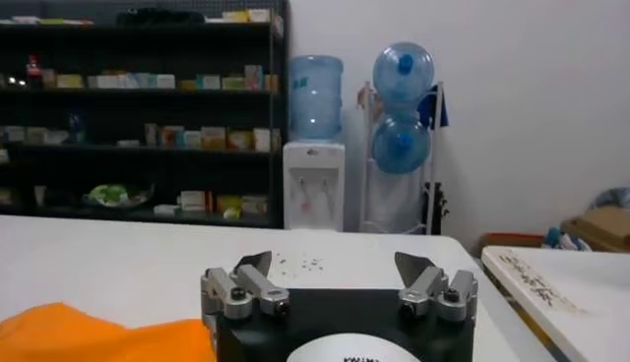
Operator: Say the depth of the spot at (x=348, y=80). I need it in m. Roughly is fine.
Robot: ~1.84 m
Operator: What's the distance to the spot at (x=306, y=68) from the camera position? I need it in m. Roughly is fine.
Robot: ~1.52 m
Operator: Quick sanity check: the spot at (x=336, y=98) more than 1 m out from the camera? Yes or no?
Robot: Yes
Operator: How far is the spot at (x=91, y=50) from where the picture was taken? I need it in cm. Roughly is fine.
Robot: ~189 cm
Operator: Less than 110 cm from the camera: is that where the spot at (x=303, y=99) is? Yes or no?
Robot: No
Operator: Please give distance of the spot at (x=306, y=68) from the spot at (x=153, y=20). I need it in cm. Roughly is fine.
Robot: ~84 cm
